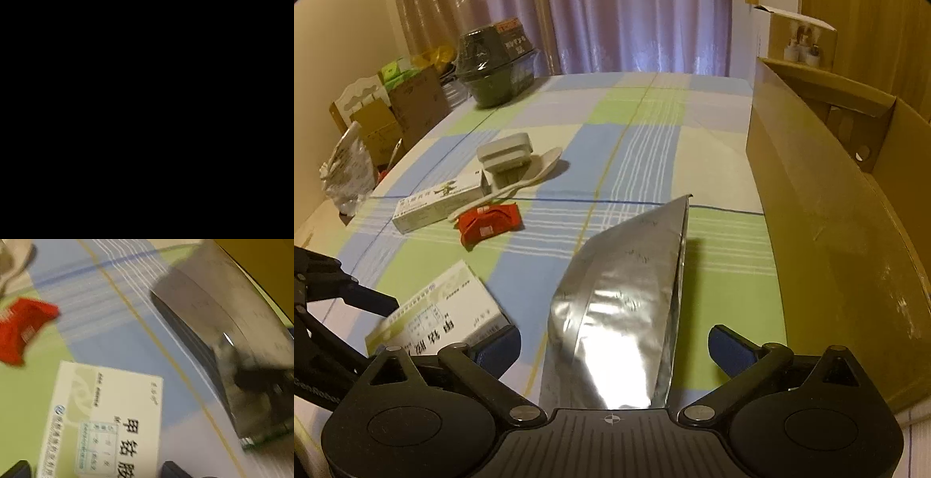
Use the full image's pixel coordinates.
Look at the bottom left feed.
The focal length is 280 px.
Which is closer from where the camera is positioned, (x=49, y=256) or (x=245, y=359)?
(x=245, y=359)

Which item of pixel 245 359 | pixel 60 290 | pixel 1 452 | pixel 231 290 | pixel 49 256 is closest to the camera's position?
pixel 1 452

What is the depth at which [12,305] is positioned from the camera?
0.698ft

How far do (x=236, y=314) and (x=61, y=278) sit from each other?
0.17 metres

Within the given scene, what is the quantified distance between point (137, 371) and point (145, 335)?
3.7 cm

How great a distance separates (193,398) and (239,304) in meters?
0.08

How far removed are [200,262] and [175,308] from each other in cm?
5.4

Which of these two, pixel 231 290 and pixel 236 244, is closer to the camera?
pixel 231 290

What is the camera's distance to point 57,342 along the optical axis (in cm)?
22.0

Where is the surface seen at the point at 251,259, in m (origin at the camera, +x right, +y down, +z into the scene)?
(0.131, -0.122, 0.313)

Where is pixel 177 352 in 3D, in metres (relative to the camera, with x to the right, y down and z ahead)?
(0.026, -0.006, 0.240)

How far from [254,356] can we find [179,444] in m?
0.08

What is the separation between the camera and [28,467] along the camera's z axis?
0.413 feet

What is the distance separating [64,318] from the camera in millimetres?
234

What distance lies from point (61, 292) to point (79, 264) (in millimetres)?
45

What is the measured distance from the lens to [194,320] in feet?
0.70

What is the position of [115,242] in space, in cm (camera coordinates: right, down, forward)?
(-3.1, -13.6, 30.6)

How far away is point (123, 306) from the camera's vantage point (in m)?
0.25

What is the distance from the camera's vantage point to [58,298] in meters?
0.24

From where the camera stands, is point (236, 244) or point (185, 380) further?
point (236, 244)

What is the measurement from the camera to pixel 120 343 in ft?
0.76

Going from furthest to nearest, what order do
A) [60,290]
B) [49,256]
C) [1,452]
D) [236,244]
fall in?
[236,244] → [49,256] → [60,290] → [1,452]

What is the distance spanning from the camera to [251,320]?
0.21 meters
